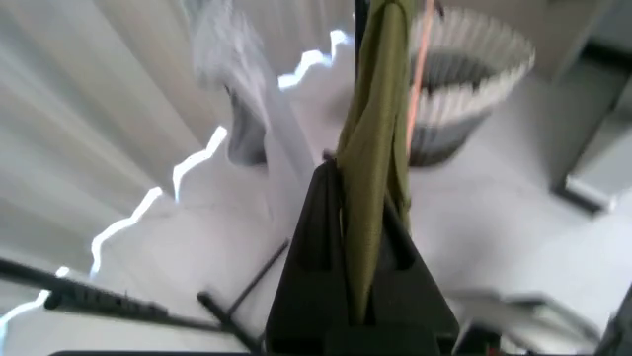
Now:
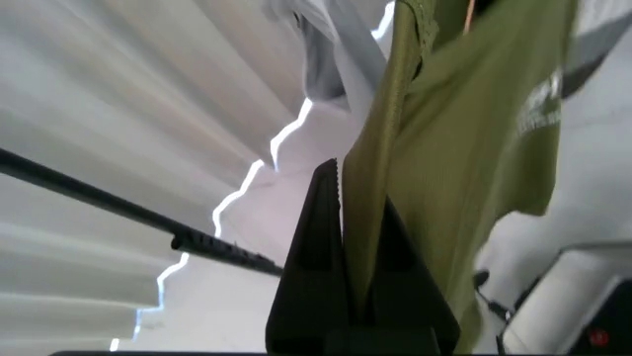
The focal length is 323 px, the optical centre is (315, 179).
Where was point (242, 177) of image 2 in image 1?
[135, 205]
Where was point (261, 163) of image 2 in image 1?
[159, 192]
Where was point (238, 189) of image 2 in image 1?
[128, 216]
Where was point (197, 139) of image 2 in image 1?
[87, 160]
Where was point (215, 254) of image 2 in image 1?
[102, 310]
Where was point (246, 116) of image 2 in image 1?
[150, 140]
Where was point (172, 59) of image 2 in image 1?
[69, 70]
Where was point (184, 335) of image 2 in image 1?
out of view
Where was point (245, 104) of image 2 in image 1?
[150, 128]
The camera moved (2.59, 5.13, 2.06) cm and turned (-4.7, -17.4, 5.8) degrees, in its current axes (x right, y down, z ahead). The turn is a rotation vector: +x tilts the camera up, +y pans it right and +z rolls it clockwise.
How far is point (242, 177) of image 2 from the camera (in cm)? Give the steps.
Same point in image 1: (135, 205)
Lens distortion: small
Corrected for the turn = (135, 205) rotated by (4.7, 17.4, -5.8) degrees = (250, 188)
Parallax in y = 188 - 177 = 11 px
Pixels from centre = 188 - 179 = 9 px
Depth = (focal length * move down - pixels from centre * move ahead) / parallax = (323 * 5.13 - 9 * 2.06) / 11 = (1656.99 - 18.54) / 11 = 1638.45 / 11 = 149.0 cm
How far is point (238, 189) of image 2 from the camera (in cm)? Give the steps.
Same point in image 1: (128, 216)
Lens distortion: small
Corrected for the turn = (128, 216) rotated by (4.7, 17.4, -5.8) degrees = (246, 198)
Parallax in y = 198 - 189 = 9 px, too small to triangulate
Depth by eye ≈ 149.2 cm
